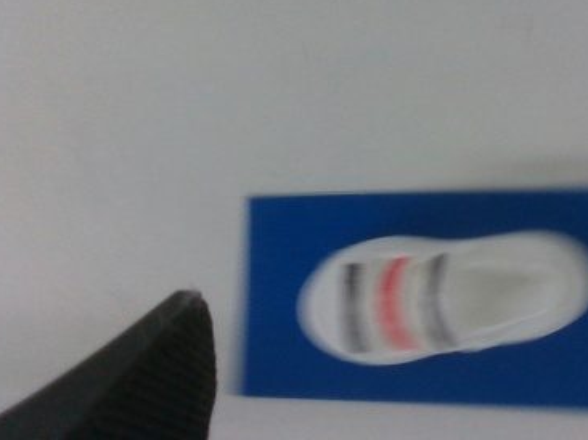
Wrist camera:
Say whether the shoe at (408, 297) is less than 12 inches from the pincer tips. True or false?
true

